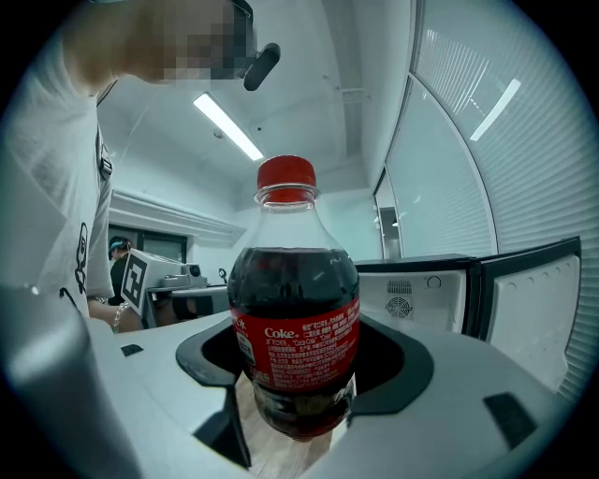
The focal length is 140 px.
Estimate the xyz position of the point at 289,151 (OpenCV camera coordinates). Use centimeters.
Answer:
(-20.5, -169.8, 249.2)

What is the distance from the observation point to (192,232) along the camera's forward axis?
222.4 centimetres

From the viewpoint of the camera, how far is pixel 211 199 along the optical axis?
256.9cm

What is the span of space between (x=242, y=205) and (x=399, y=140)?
123.68 inches

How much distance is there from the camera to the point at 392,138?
42.36 inches

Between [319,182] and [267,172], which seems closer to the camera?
[267,172]

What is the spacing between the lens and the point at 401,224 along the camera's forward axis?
4.279ft

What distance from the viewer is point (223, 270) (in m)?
2.405

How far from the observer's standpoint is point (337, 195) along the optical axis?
100.24 inches

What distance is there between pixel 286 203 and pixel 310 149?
296.6 cm

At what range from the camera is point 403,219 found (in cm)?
123.0

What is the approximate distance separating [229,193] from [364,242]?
9.970 ft

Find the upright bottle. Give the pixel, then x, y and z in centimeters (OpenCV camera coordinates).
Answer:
[296,318], at (-0.2, 3.4, 5.6)

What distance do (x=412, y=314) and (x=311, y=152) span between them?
295.1 centimetres

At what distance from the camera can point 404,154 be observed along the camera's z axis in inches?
37.85

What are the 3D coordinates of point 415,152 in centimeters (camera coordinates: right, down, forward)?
(86.7, -65.3, 79.5)

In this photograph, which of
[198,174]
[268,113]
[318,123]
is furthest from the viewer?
[198,174]

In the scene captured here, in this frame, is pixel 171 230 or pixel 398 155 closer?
pixel 398 155
